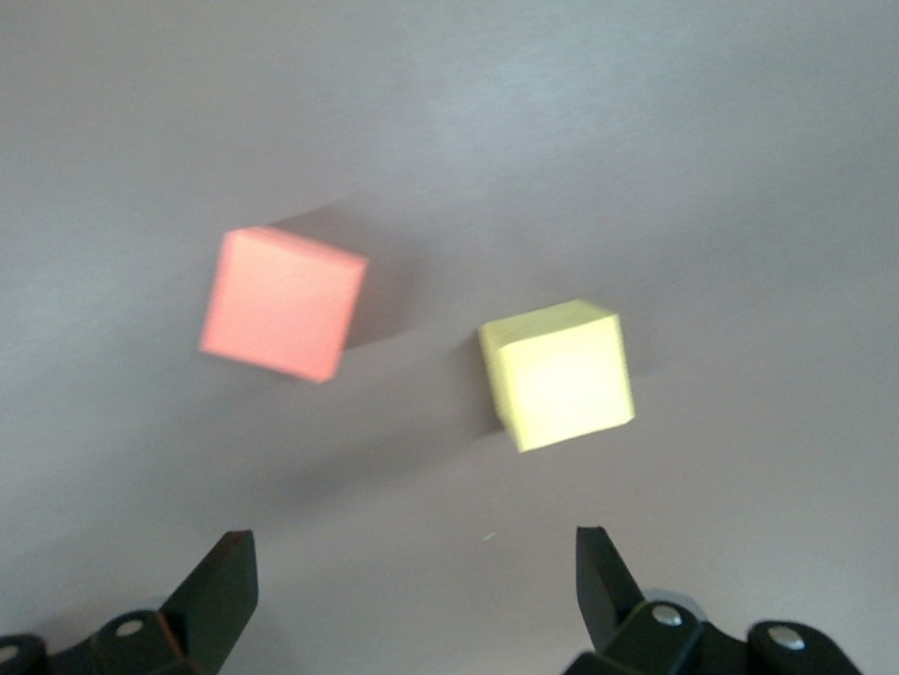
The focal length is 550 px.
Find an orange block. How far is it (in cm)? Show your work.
Location: (285, 288)
Opposite edges: (215, 283), (350, 320)
Span in the image = √((350 - 215)² + (320 - 283)²) = 140 px
Physical span ≈ 6.7 cm
Depth = focal length · physical span / span in the image = 550 · 6.7 / 140 = 26.3 cm
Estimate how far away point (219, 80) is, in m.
0.293
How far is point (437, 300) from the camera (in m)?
0.332
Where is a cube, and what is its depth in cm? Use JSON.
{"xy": [556, 366], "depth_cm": 28.6}
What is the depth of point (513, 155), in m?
0.316
